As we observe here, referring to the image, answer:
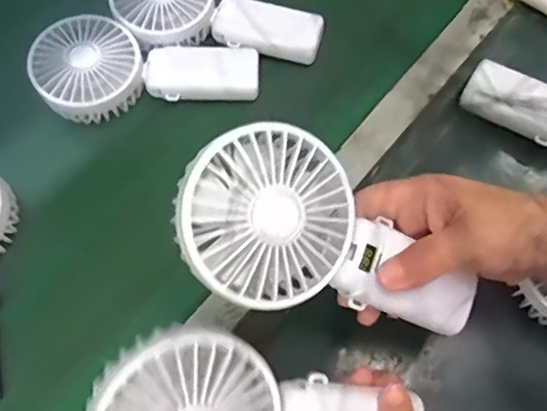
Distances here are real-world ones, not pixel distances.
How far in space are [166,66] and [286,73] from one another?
0.338ft

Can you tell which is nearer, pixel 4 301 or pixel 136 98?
pixel 4 301

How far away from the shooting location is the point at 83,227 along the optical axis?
479mm

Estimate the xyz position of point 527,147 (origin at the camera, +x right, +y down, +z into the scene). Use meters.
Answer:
(0.206, -0.046, 0.440)

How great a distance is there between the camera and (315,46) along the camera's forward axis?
19.23 inches

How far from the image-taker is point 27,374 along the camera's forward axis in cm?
43.0

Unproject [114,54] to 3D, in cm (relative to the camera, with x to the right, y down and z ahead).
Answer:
(-12.9, -12.3, 47.0)

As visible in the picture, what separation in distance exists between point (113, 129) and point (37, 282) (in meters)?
0.140

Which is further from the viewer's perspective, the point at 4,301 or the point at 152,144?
the point at 152,144

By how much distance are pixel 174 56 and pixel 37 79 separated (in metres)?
0.109

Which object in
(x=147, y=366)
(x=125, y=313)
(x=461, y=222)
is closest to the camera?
(x=147, y=366)

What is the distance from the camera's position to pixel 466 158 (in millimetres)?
446

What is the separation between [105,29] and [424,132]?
0.277 metres

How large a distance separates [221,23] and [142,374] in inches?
13.35

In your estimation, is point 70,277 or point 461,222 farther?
point 70,277

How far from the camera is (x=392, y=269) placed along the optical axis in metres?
0.292

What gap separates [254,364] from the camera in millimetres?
270

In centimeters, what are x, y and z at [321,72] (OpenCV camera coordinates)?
(4.3, -11.8, 49.8)

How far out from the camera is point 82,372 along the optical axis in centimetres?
45.3

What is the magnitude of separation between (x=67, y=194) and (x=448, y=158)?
0.315 metres

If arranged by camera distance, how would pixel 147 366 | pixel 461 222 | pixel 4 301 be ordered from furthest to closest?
pixel 4 301 > pixel 461 222 > pixel 147 366

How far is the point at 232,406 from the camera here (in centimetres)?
26.4

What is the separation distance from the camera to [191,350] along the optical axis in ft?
0.836
